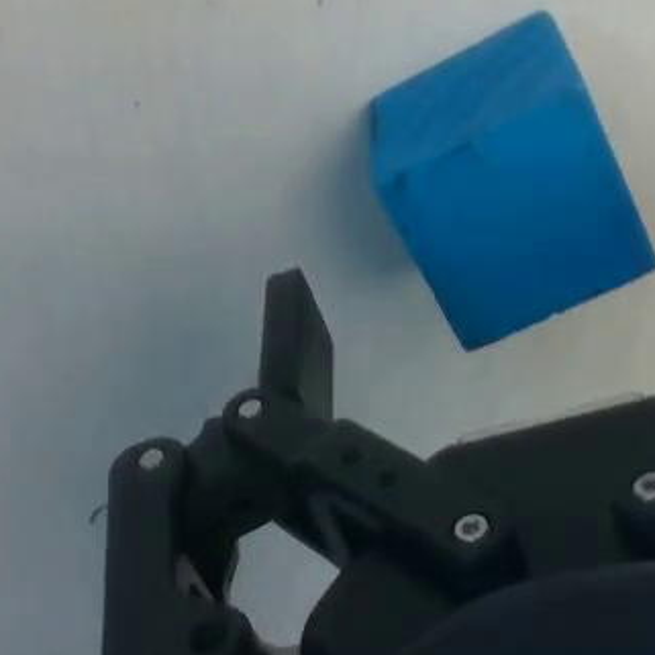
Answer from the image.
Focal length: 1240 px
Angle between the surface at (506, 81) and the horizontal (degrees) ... 90 deg
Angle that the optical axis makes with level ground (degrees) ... 60 deg
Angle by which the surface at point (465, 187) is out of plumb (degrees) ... 88 deg
